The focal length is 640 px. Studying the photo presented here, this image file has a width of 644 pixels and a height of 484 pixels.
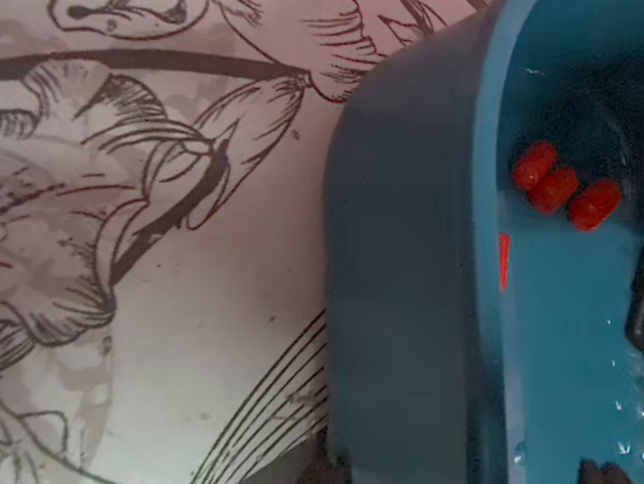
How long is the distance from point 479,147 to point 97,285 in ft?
0.255

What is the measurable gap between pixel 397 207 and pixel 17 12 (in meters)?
0.077

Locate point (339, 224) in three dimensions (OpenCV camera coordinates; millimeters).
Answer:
(5, -4, 149)

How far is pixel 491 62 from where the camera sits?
0.327 feet

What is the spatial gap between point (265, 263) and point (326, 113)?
1.49 inches

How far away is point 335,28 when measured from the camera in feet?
0.535

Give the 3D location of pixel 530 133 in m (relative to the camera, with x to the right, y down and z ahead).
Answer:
(0.067, -0.033, 0.195)

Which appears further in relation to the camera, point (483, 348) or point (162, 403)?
point (162, 403)

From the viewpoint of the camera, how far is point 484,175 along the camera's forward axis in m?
0.099

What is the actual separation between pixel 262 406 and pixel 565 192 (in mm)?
109

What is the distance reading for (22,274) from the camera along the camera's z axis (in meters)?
0.129

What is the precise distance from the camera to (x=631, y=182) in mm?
217

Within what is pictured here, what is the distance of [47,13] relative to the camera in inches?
5.08

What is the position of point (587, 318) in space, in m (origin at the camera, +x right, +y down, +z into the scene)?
(0.090, 0.025, 0.208)

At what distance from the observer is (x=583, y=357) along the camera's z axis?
0.675ft

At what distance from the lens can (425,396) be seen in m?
0.114

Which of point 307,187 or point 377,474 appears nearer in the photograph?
point 377,474

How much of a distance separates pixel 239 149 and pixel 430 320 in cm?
6.2

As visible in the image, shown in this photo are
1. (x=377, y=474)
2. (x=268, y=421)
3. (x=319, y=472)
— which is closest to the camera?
(x=319, y=472)

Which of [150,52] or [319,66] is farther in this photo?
[319,66]

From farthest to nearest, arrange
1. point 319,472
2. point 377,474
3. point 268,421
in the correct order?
point 268,421 > point 377,474 > point 319,472

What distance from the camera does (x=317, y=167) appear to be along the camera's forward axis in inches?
6.33

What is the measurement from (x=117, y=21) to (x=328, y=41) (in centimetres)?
5.0
